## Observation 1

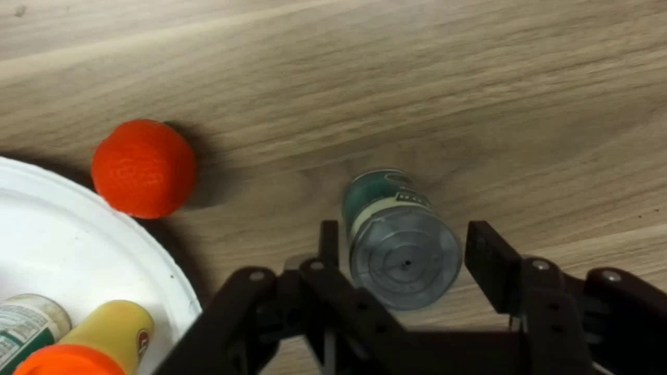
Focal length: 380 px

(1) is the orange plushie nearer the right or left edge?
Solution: left
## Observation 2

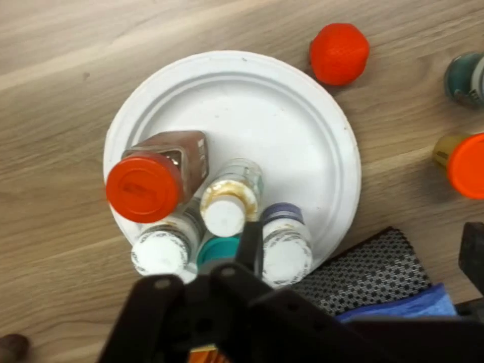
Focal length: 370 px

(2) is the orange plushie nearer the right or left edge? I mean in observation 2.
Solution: right
